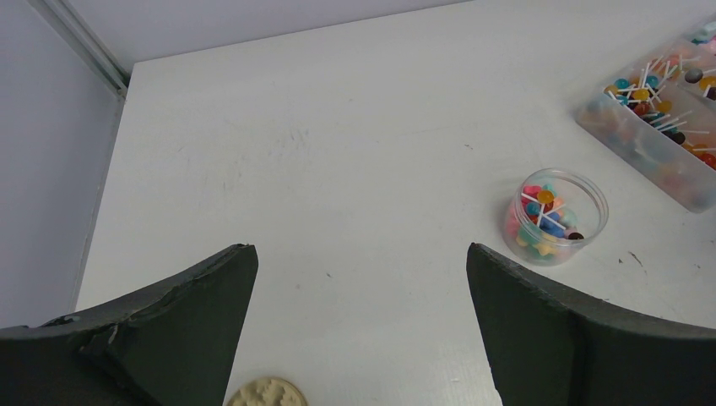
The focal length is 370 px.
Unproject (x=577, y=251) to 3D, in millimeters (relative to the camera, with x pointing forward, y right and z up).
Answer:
(383, 226, -47)

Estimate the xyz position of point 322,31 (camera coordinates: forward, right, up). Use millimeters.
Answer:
(610, -67, 291)

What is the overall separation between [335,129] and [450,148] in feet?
0.512

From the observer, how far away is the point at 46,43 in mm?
511

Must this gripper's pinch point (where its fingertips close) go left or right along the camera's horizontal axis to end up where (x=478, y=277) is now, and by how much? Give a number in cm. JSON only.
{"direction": "right", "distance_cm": 4.3}

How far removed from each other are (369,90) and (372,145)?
0.325ft

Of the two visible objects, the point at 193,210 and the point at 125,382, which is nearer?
the point at 125,382

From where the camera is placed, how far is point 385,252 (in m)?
0.407

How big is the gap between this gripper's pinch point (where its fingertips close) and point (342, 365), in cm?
24.7

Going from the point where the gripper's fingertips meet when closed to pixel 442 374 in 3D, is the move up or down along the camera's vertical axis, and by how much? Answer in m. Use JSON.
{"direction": "down", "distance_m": 0.138}

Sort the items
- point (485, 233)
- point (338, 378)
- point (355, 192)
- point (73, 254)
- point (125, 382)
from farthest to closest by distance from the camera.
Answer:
point (73, 254) → point (355, 192) → point (485, 233) → point (338, 378) → point (125, 382)

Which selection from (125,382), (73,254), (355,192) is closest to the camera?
(125,382)

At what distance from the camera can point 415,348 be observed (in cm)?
35.5

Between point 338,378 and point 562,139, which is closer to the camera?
point 338,378

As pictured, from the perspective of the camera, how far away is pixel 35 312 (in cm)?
42.4

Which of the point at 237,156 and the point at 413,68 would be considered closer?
the point at 237,156

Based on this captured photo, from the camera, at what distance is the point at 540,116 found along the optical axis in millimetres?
475

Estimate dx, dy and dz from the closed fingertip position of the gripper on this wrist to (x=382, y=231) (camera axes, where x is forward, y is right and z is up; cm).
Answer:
(27.1, 2.3, -1.0)

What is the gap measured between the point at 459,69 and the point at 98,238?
54.0 centimetres

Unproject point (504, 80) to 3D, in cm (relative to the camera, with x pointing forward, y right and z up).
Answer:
(51.2, 19.9, 17.6)

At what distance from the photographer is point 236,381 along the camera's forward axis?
0.359 meters

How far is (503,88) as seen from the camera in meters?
0.505

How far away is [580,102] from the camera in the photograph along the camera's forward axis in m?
0.478

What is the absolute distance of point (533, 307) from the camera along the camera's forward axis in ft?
0.295

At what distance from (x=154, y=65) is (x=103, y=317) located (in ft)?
2.218

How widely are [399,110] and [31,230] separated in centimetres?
48.5

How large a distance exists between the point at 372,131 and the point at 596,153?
0.277 m
